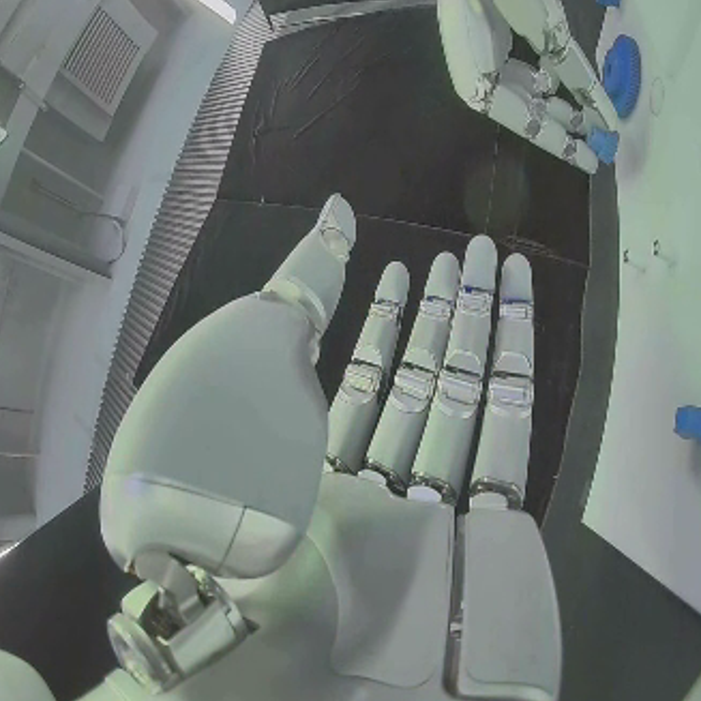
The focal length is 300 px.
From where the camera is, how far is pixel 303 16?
38.99 inches

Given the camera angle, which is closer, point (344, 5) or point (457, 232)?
point (457, 232)

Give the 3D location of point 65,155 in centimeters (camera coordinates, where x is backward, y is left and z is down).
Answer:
(-99.7, 168.2, -90.4)

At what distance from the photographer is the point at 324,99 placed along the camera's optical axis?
2.882ft

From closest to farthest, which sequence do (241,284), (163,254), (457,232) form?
(457,232) < (241,284) < (163,254)

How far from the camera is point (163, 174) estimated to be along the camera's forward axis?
1.23 meters

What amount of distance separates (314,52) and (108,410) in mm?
1654

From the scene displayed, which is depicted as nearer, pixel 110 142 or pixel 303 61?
pixel 303 61

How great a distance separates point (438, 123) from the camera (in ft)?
2.37

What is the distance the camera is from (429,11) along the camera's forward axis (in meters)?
0.78

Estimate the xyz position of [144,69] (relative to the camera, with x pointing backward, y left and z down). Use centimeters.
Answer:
(-122.1, 133.9, -150.5)

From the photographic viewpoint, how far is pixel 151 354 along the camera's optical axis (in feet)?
3.25

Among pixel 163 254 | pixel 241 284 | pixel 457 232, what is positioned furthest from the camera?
pixel 163 254

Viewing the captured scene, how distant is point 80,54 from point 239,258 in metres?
1.60

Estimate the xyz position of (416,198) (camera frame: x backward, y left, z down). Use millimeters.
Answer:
(-728, -187, -320)

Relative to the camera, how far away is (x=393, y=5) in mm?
838

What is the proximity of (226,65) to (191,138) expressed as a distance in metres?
0.41

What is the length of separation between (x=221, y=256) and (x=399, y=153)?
2.197ft

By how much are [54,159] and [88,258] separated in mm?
559

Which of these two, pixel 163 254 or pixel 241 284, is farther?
pixel 163 254

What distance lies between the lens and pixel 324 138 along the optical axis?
85.8cm

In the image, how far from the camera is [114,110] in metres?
1.17

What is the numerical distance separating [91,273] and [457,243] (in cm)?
187.2
